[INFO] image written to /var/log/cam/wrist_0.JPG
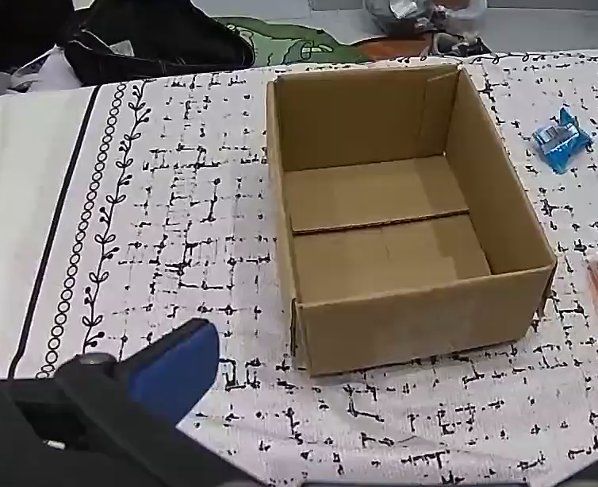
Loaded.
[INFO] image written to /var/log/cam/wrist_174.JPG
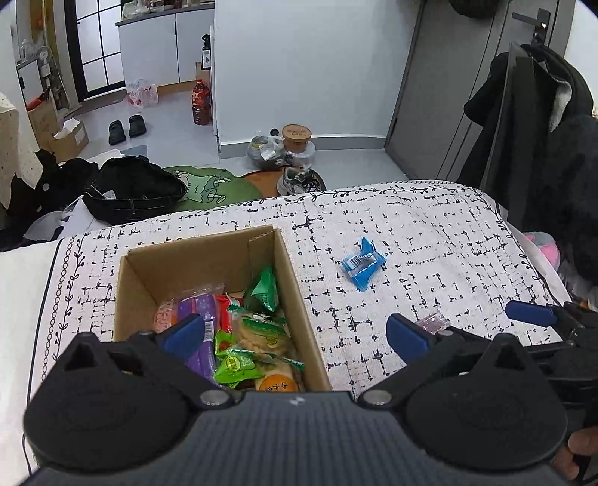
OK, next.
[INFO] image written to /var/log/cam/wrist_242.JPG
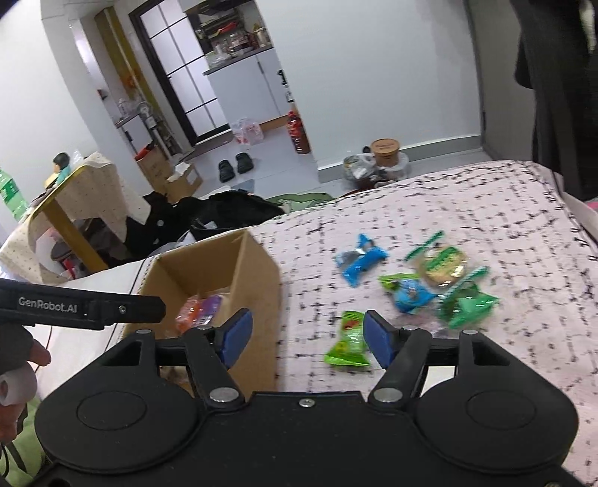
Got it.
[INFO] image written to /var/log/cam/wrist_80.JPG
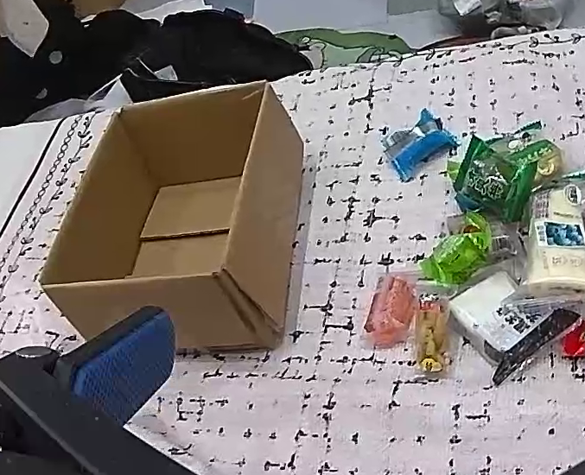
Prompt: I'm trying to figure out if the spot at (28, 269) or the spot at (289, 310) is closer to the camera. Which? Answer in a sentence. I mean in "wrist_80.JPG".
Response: That would be the spot at (289, 310).

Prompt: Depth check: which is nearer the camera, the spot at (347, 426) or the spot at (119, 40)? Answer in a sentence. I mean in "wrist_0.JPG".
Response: The spot at (347, 426) is in front.

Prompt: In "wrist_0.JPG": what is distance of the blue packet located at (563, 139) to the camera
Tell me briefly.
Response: 484 mm or so.

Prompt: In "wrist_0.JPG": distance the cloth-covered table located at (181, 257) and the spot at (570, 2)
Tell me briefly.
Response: Roughly 1543 mm in a straight line.

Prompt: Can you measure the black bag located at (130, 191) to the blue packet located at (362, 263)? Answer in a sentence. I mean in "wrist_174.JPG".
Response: That's roughly 861 mm.

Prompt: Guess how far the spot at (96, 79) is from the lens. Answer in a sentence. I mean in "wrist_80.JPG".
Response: I'd estimate 1594 mm.

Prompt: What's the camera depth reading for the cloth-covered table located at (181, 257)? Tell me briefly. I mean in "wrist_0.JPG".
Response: Looks like 454 mm.

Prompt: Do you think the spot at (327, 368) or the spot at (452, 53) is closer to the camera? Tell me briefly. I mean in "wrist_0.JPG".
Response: The spot at (327, 368).

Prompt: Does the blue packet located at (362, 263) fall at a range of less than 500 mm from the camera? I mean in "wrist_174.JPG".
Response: Yes

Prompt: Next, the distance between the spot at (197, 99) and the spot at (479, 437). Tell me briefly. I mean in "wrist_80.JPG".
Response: 360 mm or so.

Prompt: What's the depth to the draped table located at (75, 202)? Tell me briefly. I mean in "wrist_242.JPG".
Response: Close to 968 mm.

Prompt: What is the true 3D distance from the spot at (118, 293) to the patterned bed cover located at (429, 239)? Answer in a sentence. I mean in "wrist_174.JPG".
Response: They're about 389 mm apart.

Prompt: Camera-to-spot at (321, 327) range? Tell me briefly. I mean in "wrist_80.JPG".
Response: Roughly 465 mm from the viewpoint.

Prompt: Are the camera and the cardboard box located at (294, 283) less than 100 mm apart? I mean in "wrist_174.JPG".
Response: No

